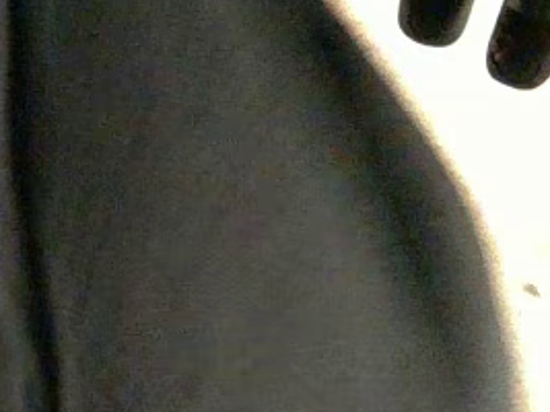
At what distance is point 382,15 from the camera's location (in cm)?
53.4

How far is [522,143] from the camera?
52.2cm

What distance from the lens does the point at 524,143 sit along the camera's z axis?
0.522 metres

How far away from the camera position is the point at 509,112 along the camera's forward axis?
0.525 metres

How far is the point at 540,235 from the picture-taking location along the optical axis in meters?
0.513

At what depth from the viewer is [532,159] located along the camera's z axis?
1.707ft

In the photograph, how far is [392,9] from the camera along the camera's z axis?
0.536m

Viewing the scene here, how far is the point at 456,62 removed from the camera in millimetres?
529

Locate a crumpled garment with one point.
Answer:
[149, 400]
